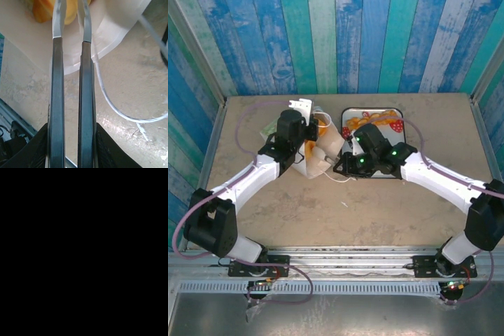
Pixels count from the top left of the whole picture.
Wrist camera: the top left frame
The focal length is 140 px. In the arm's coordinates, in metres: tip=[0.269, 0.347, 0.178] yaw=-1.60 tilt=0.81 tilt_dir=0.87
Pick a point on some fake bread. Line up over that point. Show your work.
Fake bread: pixel (40, 10)
Where the gripper would land: (138, 101)
Offset right in the image ≈ -0.127 m
Offset up in the image ≈ 0.154 m
Image right, in the arm's axes = (cos(yaw), sin(yaw)) = (cos(-1.60), sin(-1.60)) = (-0.029, -1.000)
Image up, in the arm's axes = (-sin(yaw), cos(yaw)) = (1.000, -0.029)
Move = offset right · image right + offset up · image up = -0.127 · (-0.029, -1.000) + 0.154 · (1.000, -0.029) = (0.158, 0.123) m
Target = tip + move = (0.269, 0.347) + (0.158, 0.123) = (0.427, 0.470) m
Distance to move = √(0.158² + 0.123²) = 0.200 m
Lined up already (within 0.02 m)? 0.200 ≥ 0.02, so no
